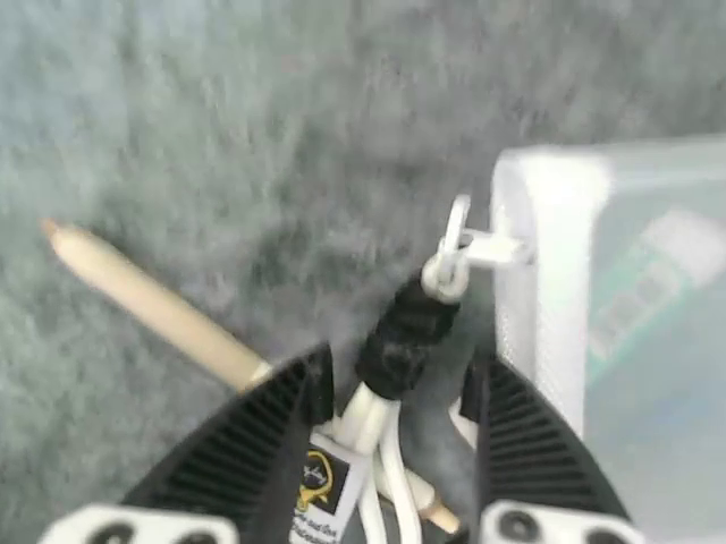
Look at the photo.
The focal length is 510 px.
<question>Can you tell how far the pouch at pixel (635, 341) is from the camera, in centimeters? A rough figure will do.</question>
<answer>~15 cm.</answer>
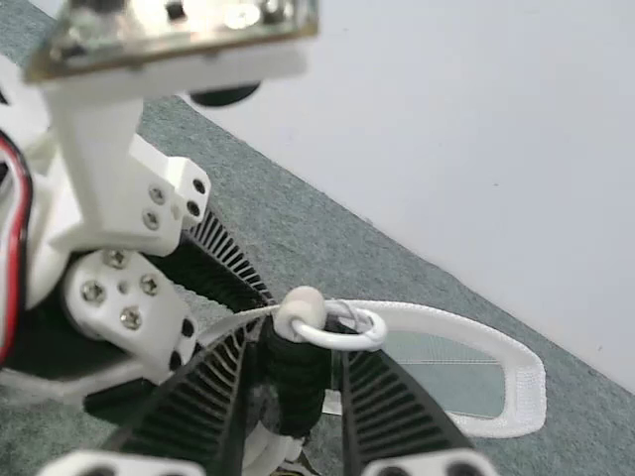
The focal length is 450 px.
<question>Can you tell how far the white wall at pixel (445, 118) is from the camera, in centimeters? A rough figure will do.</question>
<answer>~51 cm.</answer>
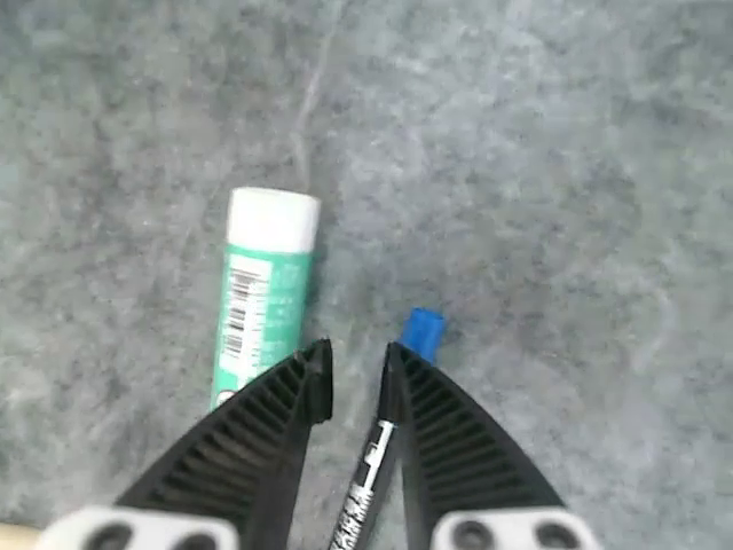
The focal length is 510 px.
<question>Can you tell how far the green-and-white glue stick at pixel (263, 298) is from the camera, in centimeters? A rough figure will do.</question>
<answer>~12 cm.</answer>
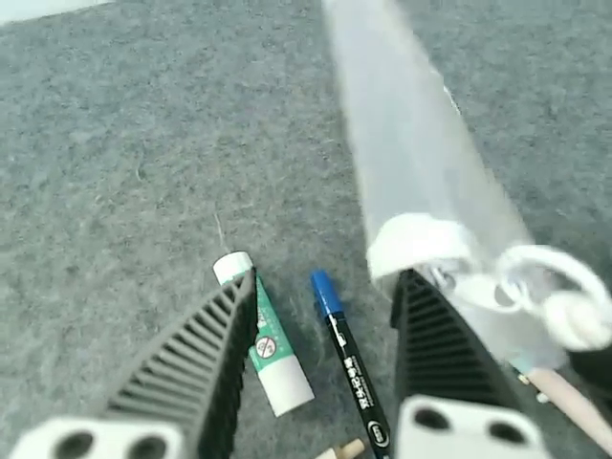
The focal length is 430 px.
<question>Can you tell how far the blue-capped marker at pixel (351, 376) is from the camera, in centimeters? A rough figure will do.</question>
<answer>~21 cm.</answer>
